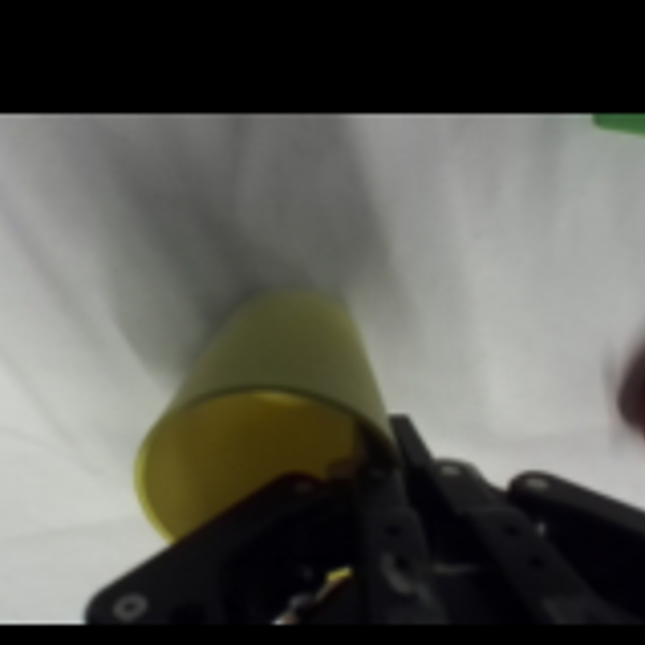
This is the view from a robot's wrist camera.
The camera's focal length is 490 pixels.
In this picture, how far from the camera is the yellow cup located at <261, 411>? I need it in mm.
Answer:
194
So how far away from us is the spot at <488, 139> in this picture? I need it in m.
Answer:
0.18
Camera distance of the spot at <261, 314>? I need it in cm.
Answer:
17
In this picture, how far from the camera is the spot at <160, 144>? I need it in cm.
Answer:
17
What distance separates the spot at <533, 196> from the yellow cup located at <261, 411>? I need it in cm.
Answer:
13
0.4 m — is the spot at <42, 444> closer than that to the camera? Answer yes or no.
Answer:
yes
